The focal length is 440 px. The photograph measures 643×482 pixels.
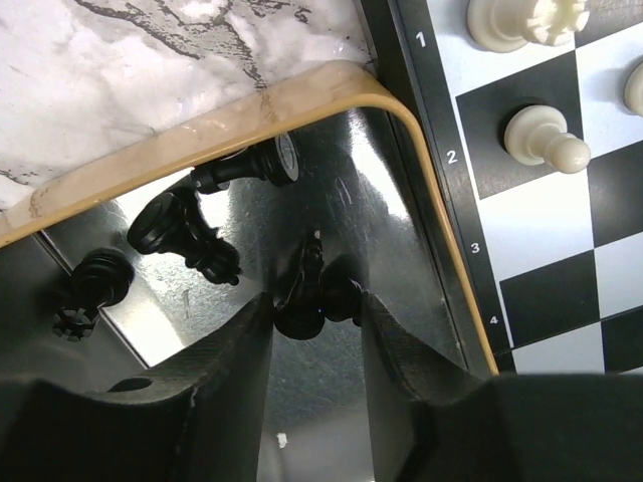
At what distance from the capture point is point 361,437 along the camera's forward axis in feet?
0.643

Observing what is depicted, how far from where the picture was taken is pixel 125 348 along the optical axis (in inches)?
6.28

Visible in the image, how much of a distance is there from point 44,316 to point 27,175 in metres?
0.043

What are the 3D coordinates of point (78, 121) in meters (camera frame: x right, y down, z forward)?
(-0.069, -0.034, 0.127)

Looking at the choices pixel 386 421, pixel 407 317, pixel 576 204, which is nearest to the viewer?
pixel 386 421

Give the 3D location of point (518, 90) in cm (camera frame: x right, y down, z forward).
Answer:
(5.1, -3.9, 11.1)

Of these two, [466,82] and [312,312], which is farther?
[312,312]

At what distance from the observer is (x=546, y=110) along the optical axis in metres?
0.109

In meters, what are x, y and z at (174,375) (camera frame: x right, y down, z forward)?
(-0.026, 0.024, 0.079)

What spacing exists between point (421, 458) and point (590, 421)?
29mm

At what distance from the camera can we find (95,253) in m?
0.144

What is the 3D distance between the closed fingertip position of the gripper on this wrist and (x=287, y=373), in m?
0.042

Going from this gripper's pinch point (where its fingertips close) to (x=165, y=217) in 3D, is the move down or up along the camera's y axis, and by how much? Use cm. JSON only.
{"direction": "up", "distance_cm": 2.7}

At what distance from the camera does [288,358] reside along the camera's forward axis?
0.559 ft

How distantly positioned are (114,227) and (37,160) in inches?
1.12

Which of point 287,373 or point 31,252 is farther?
point 287,373

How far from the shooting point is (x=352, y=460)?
204mm

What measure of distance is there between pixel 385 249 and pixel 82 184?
0.091 metres

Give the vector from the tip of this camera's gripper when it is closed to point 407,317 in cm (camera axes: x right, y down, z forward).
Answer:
(3.4, 0.8, 1.4)

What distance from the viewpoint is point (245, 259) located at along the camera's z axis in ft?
0.486

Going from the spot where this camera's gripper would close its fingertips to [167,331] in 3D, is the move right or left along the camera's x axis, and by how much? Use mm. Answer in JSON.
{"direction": "left", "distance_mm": 55}

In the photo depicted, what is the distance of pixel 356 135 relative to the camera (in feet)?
0.420

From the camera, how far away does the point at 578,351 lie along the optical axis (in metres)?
0.158

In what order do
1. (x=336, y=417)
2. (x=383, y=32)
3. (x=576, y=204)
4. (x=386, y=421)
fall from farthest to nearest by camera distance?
(x=336, y=417) > (x=576, y=204) > (x=383, y=32) > (x=386, y=421)

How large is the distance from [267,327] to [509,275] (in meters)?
0.080

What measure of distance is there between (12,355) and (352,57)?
0.393ft

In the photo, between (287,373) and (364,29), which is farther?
(287,373)
